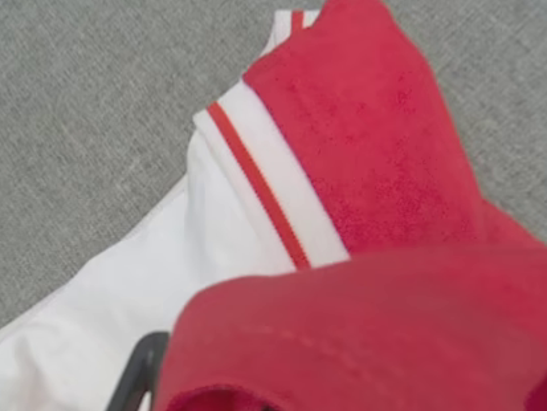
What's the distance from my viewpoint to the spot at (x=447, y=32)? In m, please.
~0.185 m
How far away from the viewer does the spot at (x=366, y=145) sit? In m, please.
~0.163 m
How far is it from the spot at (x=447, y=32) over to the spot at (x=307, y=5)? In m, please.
~0.039 m
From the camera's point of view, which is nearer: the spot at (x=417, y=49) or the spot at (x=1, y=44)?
the spot at (x=417, y=49)
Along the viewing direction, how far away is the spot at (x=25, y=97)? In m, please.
~0.223 m
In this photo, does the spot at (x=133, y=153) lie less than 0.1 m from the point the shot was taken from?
no
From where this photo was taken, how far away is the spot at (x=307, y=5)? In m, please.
~0.199 m
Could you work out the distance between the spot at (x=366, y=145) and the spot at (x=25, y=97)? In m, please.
~0.125 m
